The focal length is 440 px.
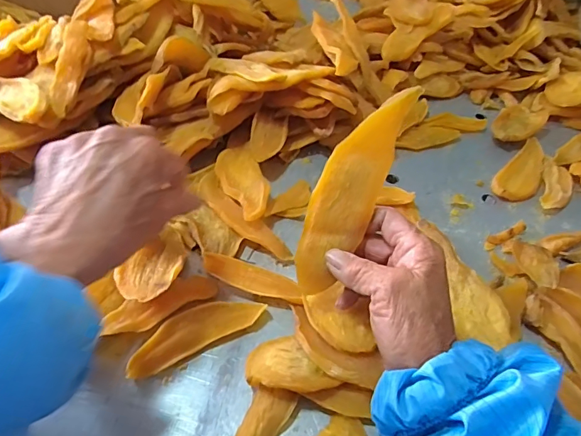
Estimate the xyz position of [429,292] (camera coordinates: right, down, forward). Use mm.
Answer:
(80, 43, 250)

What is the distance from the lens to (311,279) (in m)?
0.307

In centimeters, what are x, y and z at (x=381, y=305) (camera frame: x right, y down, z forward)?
(5.3, 5.0, 25.3)

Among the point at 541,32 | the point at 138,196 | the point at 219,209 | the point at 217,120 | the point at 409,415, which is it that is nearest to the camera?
the point at 409,415

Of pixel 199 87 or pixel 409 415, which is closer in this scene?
pixel 409 415

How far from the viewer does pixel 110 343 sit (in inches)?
13.35

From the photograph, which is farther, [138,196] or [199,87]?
[199,87]

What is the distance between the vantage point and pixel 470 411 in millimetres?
212

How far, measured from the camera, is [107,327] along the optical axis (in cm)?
32.7

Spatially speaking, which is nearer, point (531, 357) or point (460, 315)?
point (531, 357)

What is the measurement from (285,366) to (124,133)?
18.3 centimetres

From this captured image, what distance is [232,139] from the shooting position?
50.0 centimetres

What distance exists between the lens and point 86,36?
466 millimetres

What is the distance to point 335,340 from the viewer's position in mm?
307

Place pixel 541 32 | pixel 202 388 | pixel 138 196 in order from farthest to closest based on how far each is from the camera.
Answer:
pixel 541 32
pixel 202 388
pixel 138 196

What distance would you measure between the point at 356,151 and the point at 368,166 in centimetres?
1.3

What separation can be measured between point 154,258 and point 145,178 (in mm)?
117

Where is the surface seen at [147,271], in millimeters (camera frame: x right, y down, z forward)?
(-112, 42, 360)

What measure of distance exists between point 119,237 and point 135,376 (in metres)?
0.114

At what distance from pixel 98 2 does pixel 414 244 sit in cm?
44.1

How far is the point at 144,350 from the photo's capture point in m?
0.326

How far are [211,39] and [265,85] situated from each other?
16.4 cm

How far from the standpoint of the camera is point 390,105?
29.2cm
